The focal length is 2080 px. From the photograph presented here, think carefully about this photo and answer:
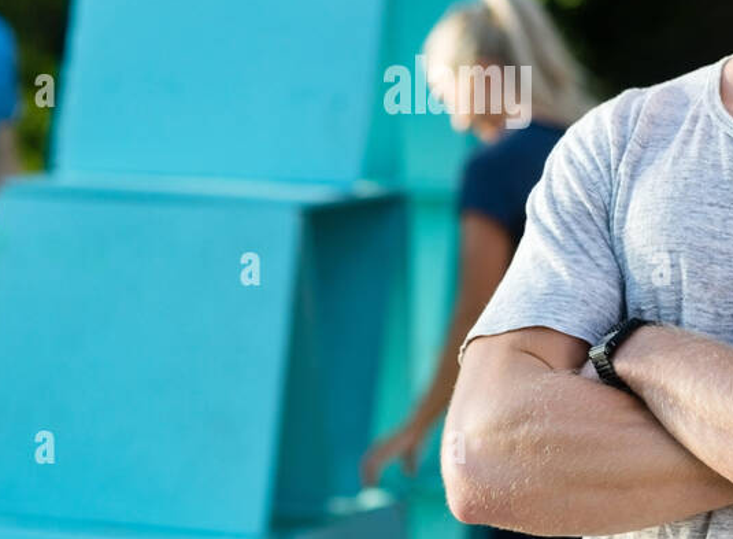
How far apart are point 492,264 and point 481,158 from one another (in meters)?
0.24

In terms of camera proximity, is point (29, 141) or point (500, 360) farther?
point (29, 141)

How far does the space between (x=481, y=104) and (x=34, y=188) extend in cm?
102

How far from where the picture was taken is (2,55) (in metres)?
6.00

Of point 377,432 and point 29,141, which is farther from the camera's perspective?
point 29,141

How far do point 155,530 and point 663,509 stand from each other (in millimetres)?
2551

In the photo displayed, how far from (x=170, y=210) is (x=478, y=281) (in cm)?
69

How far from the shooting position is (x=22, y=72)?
16.0 metres

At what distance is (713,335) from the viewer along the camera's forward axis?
6.91 ft

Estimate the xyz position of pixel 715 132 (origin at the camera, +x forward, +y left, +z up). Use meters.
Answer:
(2.12, -0.36, 0.14)

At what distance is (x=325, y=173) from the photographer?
15.2 feet

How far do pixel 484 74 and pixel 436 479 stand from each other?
1511 mm

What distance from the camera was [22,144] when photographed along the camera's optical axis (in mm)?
13752

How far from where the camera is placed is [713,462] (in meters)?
2.02

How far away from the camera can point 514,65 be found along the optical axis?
4.67 meters

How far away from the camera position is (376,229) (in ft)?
16.4

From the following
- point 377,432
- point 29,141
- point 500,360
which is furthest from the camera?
point 29,141

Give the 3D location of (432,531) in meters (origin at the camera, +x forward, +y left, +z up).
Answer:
(5.87, -0.19, -0.73)

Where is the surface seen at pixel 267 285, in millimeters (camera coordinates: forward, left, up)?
(4444, 209, -34)

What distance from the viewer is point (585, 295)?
7.16ft

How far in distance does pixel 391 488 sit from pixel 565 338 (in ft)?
11.7

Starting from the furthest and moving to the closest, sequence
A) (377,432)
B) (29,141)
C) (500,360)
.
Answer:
1. (29,141)
2. (377,432)
3. (500,360)
